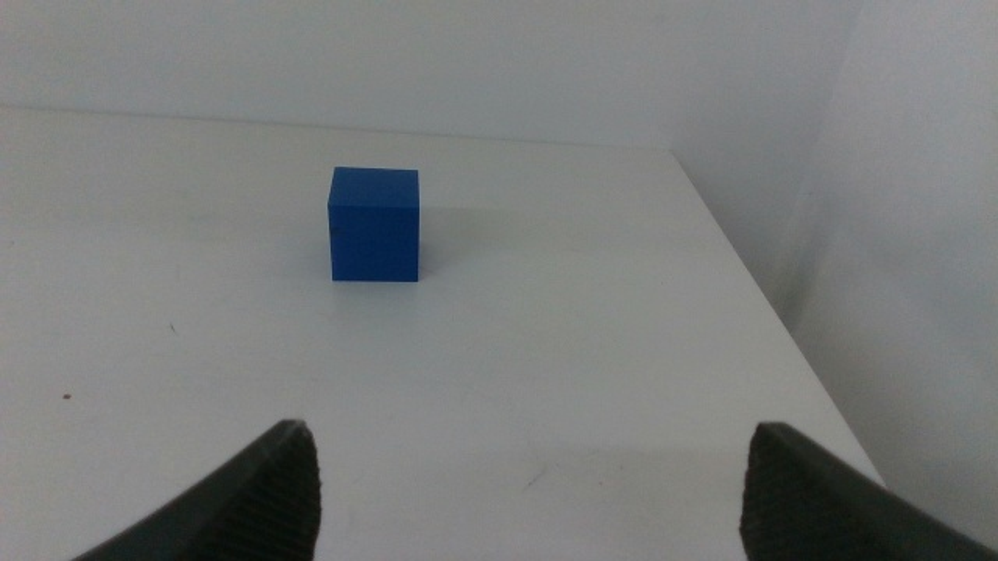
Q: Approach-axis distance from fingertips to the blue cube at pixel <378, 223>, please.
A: 11.6 inches
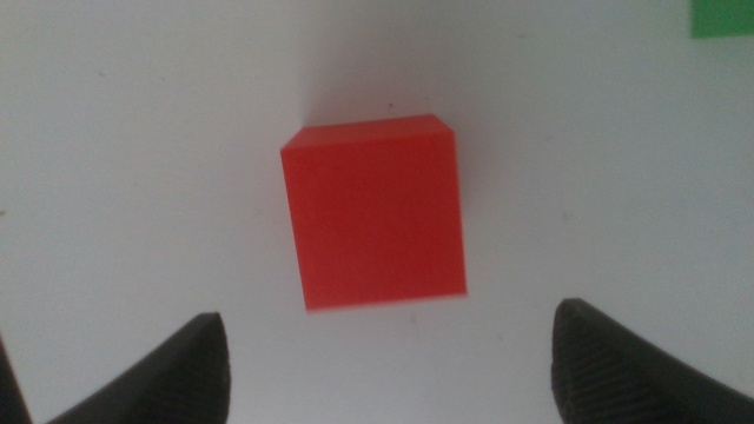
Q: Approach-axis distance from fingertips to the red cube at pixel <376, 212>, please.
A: 1.3 inches
